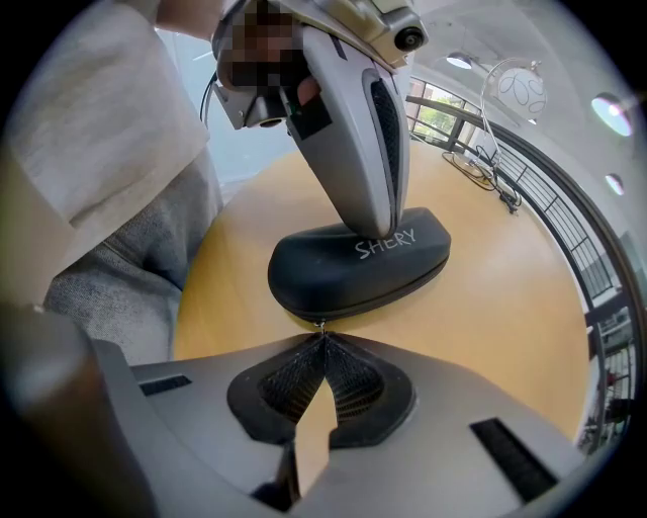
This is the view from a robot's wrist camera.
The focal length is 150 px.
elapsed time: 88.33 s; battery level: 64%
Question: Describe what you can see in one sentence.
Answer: A grey gripper touches a black case marked SHERY on a round wooden table, with a person in a pale top and grey trousers on the left and a curved railing on the right.

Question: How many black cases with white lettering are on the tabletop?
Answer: There is one black case with white lettering.

Question: Estimate the camera's range to the case @ (x=344, y=268). No need to be exact. Write numbers in words.
Answer: Nine centimetres

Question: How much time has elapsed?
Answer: 88.33 seconds have elapsed.

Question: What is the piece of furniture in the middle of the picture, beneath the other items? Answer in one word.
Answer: Table

